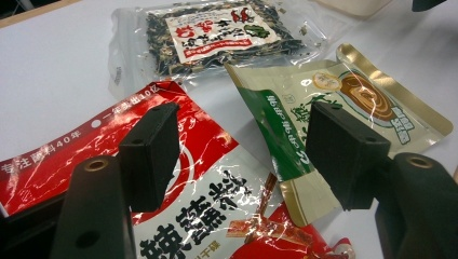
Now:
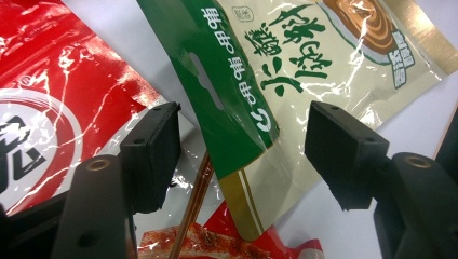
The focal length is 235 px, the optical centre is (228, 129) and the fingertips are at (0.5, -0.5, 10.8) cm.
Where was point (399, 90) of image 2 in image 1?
[405, 145]
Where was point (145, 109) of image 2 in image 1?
[230, 151]
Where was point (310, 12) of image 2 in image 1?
[331, 97]
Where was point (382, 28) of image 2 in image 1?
[383, 105]
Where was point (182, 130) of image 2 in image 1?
[251, 164]
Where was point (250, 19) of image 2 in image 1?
[293, 102]
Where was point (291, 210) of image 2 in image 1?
[328, 221]
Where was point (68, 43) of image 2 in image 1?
[189, 115]
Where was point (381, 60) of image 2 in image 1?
[385, 125]
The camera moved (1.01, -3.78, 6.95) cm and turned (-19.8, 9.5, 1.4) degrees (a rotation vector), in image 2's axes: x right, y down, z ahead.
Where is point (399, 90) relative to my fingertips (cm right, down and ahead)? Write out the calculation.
Same point in image 1: (405, 145)
Lens distortion: small
Without the rotation = (405, 145) rotated by (19.8, -9.5, -1.4) degrees = (355, 61)
Disparity in x = 355 − 399 = -44 px
Pixels from centre = 355 − 228 = 127 px
Depth = (focal length × move right − pixels from centre × move ahead) / disparity = (235 × 1.01 − 127 × 6.95) / (-44) = (237.35 − 882.65) / (-44) = -645.3 / (-44) = 14.7 cm
Right of the camera = (x − centre x) × depth / focal length = (399 − 228) × 14.7 / 235 = 10.7 cm
Down from the camera = (y − centre y) × depth / focal length = (90 − 129) × 14.7 / 235 = -2.4 cm
From the fingertips = (right, down, depth) − fingertips = (10.7, -2.4, 14.7) − (0.5, -0.5, 10.8) = (10.2, -1.9, 3.9) cm
Is that point where the fingertips would close? no
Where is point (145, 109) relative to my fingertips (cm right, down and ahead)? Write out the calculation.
Same point in image 1: (230, 151)
Lens distortion: small
Without the rotation = (230, 151) rotated by (19.8, -9.5, -1.4) degrees = (189, 68)
Disparity in x = 189 − 145 = 44 px
Pixels from centre = 189 − 228 = -39 px
Depth = (focal length × move right − pixels from centre × move ahead) / disparity = (235 × 1.01 − (-39) × 6.95) / 44 = (237.35 − (-271.05)) / 44 = 508.4 / 44 = 11.6 cm
Right of the camera = (x − centre x) × depth / focal length = (145 − 228) × 11.6 / 235 = -4.1 cm
Down from the camera = (y − centre y) × depth / focal length = (109 − 129) × 11.6 / 235 = -1.0 cm
From the fingertips = (right, down, depth) − fingertips = (-4.1, -1.0, 11.6) − (0.5, -0.5, 10.8) = (-4.6, -0.5, 0.8) cm
Is that point where the fingertips would close? maybe
